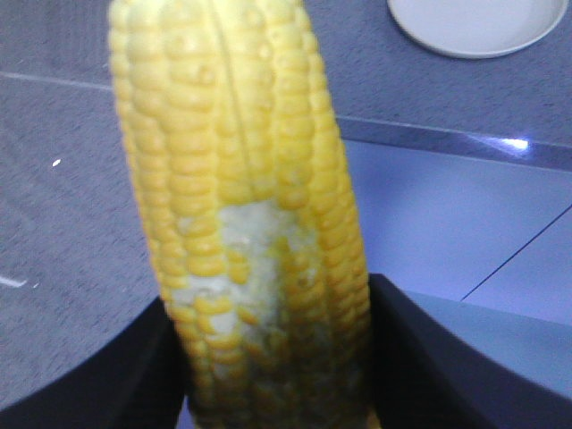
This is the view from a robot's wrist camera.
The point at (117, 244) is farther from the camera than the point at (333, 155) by 0.348 m.
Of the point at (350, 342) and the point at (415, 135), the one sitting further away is the point at (415, 135).
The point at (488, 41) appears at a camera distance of 0.484 m.
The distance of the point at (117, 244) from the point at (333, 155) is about 0.390 m.
